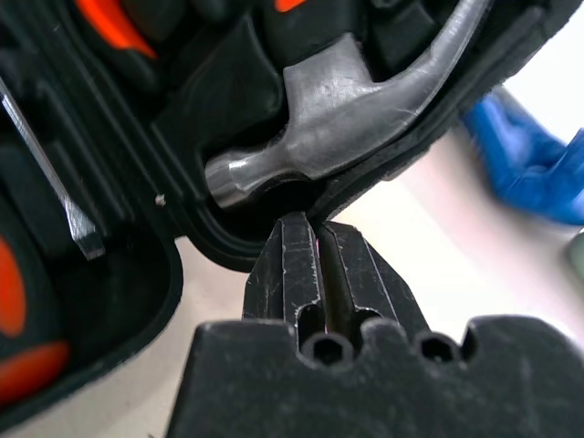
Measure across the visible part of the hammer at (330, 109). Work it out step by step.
Real size ≈ 9.1 cm
Opposite edges: (206, 181), (478, 24)
Size in pixels = √((478 − 206)² + (181 − 24)²) = 314 px
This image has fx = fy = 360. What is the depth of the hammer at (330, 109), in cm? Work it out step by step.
Distance = focal length × real size / size in pixels = 360 × 9.1 / 314 = 10.4 cm
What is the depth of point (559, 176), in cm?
31.9
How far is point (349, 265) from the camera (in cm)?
7.8
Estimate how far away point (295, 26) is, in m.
0.108
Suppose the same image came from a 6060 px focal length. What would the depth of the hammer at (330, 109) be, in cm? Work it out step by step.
Distance = focal length × real size / size in pixels = 6060 × 9.1 / 314 = 175.6 cm
